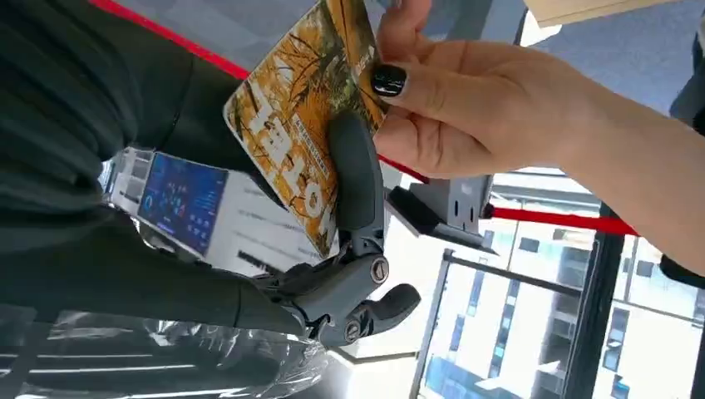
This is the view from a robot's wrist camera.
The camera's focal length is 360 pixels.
Is the distance from the camera to pixel (579, 343) smaller than the distance from the camera to pixel (432, 211)? no
nearer the camera? pixel (659, 66) or pixel (597, 311) pixel (659, 66)
From the camera's point of view, is pixel (572, 187) or pixel (586, 346) farther away? pixel (572, 187)
Estimate depth: pixel (467, 242). (in centimetres) 113
